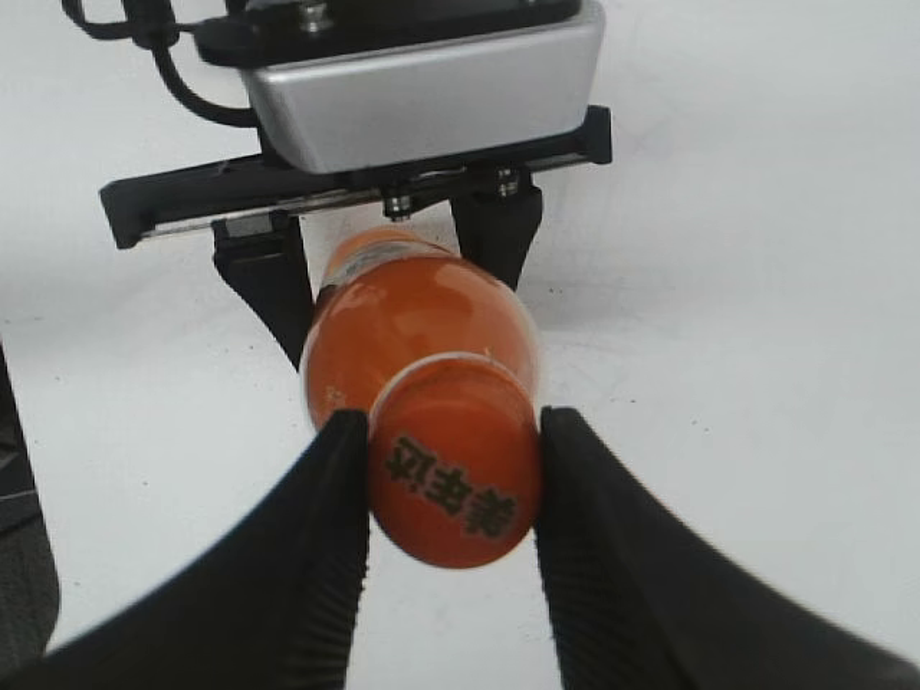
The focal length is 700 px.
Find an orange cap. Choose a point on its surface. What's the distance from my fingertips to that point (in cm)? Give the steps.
Where the fingertips would meet: pixel (456, 466), depth ≈ 12.1 cm
Orange cap: pixel (454, 480), depth ≈ 10.7 cm
Forward = object depth - fingertip depth = 10.7 - 12.1 = -1.4 cm
Right of the fingertips ≈ 0.0 cm
Down from the fingertips ≈ -0.1 cm
Straight-line distance = √(forward² + right² + down²) = √((-1.4)² + 0.0² + (-0.1)²) = 1.4 cm
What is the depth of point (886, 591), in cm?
42.0
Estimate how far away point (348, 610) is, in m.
0.099
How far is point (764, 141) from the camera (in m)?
0.370
